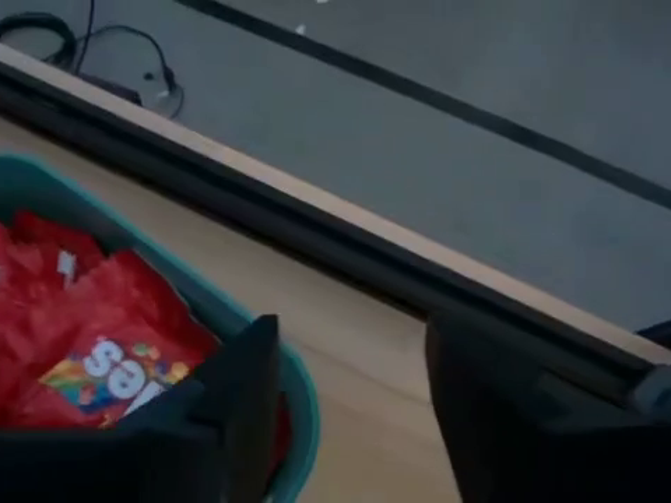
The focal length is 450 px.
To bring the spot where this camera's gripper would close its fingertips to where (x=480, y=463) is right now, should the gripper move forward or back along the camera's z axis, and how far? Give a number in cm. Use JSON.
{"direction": "back", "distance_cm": 3.2}

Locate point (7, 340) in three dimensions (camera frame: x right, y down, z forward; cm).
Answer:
(-9.5, 2.6, 12.3)

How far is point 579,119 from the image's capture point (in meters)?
1.364

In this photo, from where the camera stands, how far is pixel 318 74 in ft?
4.027

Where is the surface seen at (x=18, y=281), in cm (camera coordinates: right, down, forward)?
(-10.0, 0.9, 13.4)

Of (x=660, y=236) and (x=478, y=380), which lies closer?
(x=478, y=380)

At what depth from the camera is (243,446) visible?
0.069 meters

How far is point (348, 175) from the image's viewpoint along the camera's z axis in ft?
3.496

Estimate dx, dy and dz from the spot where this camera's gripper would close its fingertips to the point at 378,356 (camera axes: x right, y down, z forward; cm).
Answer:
(1.6, 2.7, 8.9)

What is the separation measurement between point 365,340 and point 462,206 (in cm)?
92.2

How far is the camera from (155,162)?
20.8cm

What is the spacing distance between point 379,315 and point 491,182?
39.26 inches

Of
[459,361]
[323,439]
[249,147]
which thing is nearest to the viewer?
[459,361]

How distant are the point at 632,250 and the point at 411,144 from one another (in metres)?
0.559

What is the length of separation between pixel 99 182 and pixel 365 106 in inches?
41.45

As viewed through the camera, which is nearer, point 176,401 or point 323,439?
point 176,401

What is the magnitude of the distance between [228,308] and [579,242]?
3.620 ft

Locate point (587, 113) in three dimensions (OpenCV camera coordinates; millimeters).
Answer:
(731, -402, 1378)

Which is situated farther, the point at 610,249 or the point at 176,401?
the point at 610,249

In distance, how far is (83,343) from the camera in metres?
0.121

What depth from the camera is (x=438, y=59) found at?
1.385 m

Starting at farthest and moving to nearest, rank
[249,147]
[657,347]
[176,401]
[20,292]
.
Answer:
[249,147] > [657,347] > [20,292] > [176,401]

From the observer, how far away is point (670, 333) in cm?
21.6

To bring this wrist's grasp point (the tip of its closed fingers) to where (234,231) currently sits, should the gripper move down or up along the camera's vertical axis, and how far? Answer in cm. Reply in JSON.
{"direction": "up", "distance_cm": 2.9}

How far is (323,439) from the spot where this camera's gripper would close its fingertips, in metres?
0.091

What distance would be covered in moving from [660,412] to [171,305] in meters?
0.189

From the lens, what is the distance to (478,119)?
128.0 centimetres
